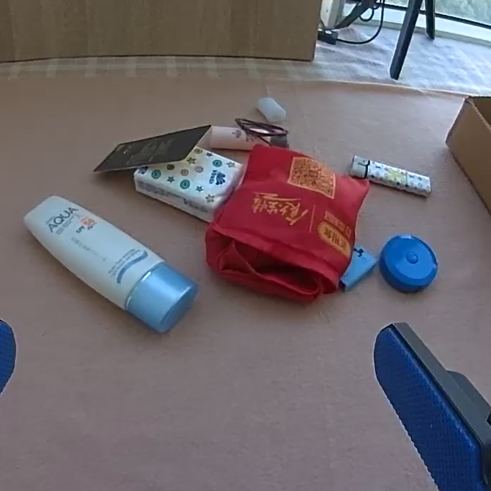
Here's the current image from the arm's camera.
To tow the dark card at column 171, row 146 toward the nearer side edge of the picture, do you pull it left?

yes

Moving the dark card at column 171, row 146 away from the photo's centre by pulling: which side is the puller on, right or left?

left

